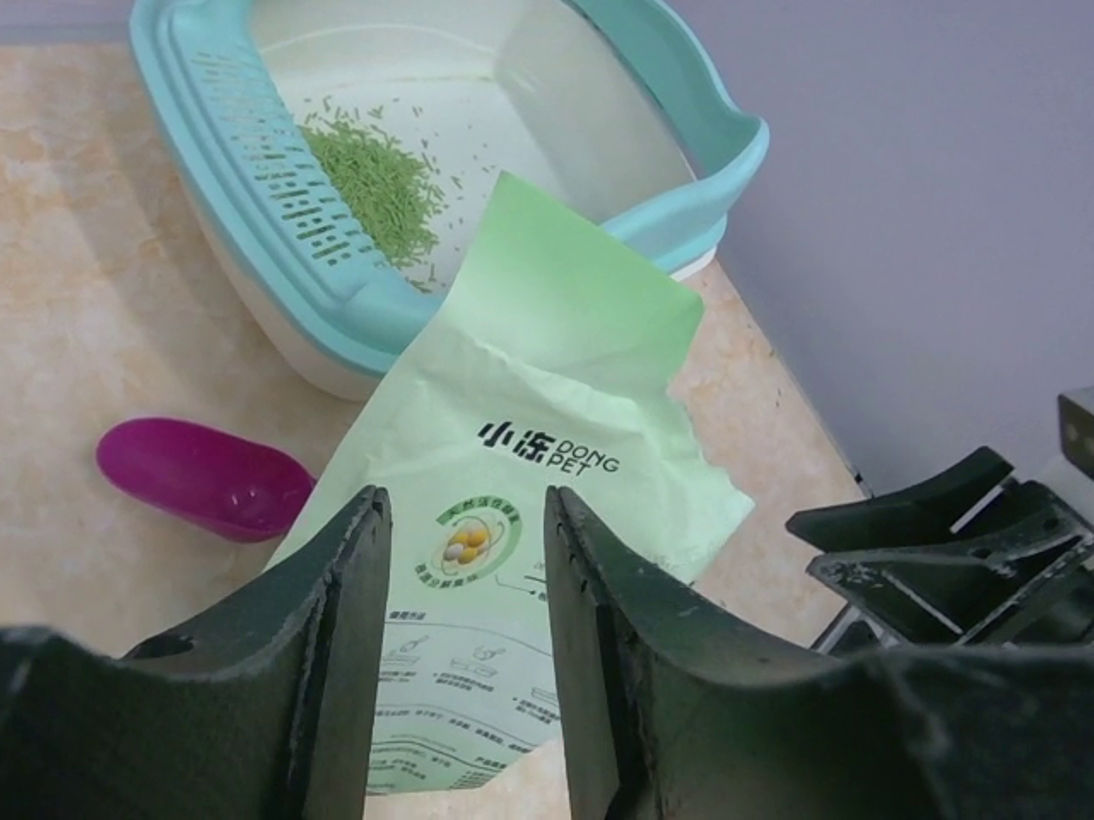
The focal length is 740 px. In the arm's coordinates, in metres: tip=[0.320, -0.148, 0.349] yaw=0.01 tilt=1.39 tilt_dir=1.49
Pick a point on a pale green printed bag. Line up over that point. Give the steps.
Pale green printed bag: at (522, 405)
Spot straight below the gripper: (204, 700)
Offset right in the image ≈ 0.058 m
Offset up in the image ≈ 0.073 m
Image right, in the arm's axes = (cos(yaw), sin(yaw)) = (cos(0.01), sin(0.01)) = (1.000, 0.010)
Image up, in the arm's axes = (-sin(yaw), cos(yaw)) = (-0.010, 1.000)
Move = offset right × image right + offset up × image up = 0.058 × (1.000, 0.010) + 0.073 × (-0.010, 1.000) = (0.057, 0.074) m
Goal = tip + move = (0.320, -0.148) + (0.057, 0.074) = (0.377, -0.074) m
Distance to move = √(0.057² + 0.074²) = 0.093 m
Already lined up (within 0.02 m)? 0.093 ≥ 0.02, so no
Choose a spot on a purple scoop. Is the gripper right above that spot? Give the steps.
Purple scoop: at (195, 470)
Spot straight below the gripper: (204, 700)
Offset right in the image ≈ -0.031 m
Offset up in the image ≈ 0.118 m
Image right, in the arm's axes = (cos(yaw), sin(yaw)) = (cos(0.01), sin(0.01)) = (1.000, 0.010)
Image up, in the arm's axes = (-sin(yaw), cos(yaw)) = (-0.010, 1.000)
Move = offset right × image right + offset up × image up = -0.031 × (1.000, 0.010) + 0.118 × (-0.010, 1.000) = (-0.032, 0.118) m
Goal = tip + move = (0.320, -0.148) + (-0.032, 0.118) = (0.288, -0.030) m
Distance to move = √((-0.032)² + 0.118²) = 0.122 m
Lined up (within 0.02 m)? 0.122 ≥ 0.02, so no
